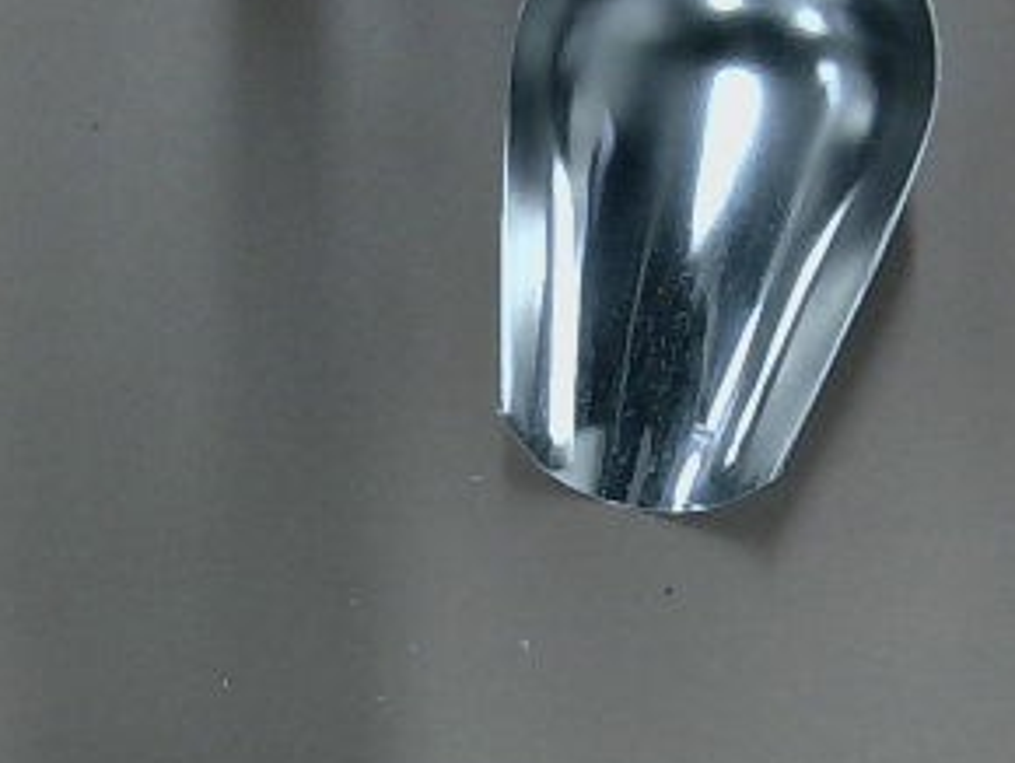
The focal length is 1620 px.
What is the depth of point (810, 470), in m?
0.400
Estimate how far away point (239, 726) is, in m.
0.401
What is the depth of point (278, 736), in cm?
40.0
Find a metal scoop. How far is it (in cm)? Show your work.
Pixel: (722, 103)
Edge pixels: (512, 110), (921, 143)
Apparent size = √((921 − 512)² + (143 − 110)²) = 410 px
Actual size ≈ 9.4 cm
Depth = focal length × actual size / apparent size = 1620 × 9.4 / 410 = 37.1 cm
